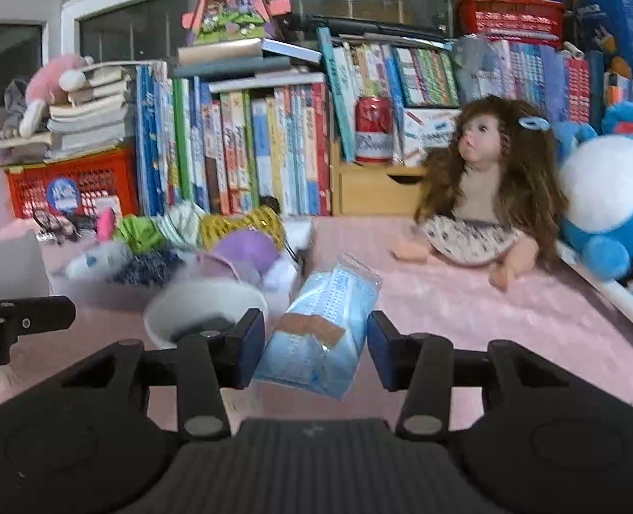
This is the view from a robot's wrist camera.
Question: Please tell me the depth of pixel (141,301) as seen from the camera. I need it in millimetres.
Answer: Around 356 mm

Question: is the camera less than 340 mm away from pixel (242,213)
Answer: No

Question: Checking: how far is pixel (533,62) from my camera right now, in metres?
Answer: Around 0.519 m

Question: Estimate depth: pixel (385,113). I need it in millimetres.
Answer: Around 558 mm

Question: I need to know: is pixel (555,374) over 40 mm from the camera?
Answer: Yes

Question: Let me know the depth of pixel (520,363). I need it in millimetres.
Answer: Around 78 mm

